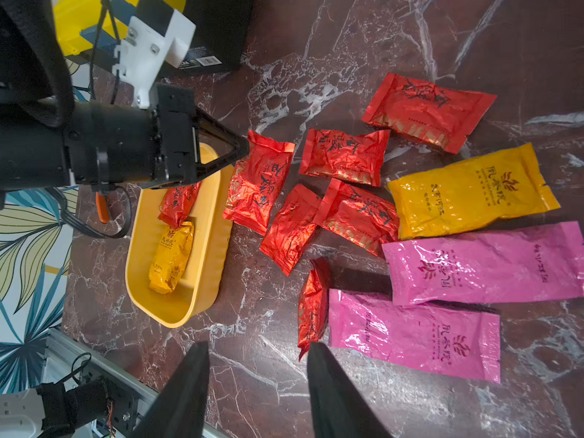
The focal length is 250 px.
[INFO] closer to TCP (the red tea bag at (293,227)/the red sachet at (437,114)): the red tea bag
[INFO] end effector tip to the yellow sachet at (451,199) distance: 22.0 centimetres
